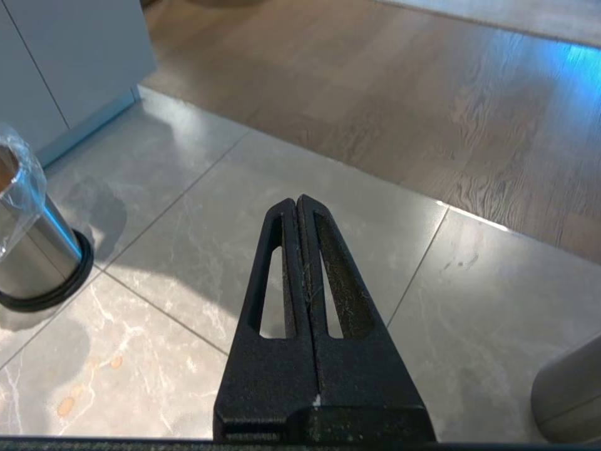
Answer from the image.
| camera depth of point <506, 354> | 31 inches |
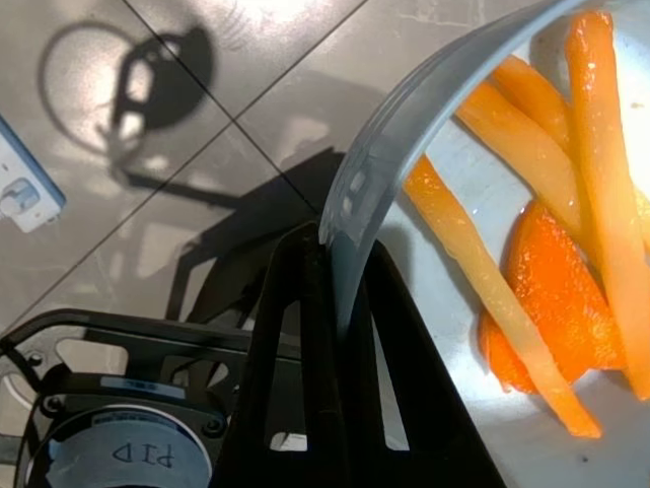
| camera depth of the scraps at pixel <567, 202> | 5 inches |
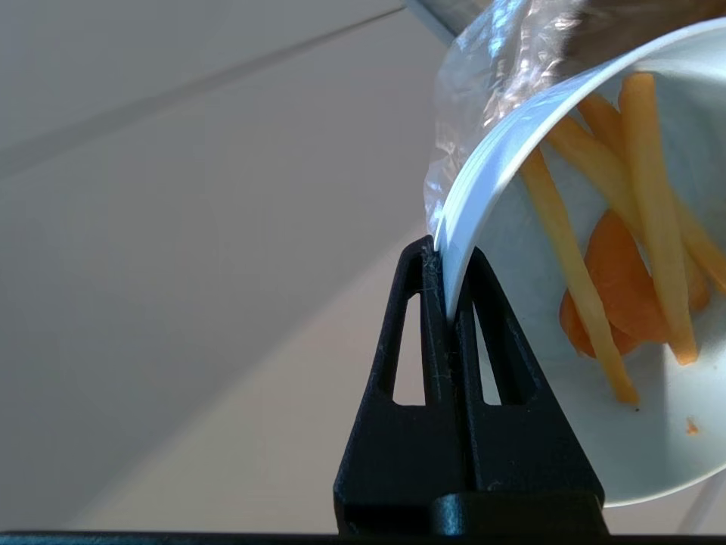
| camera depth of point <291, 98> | 16 inches |
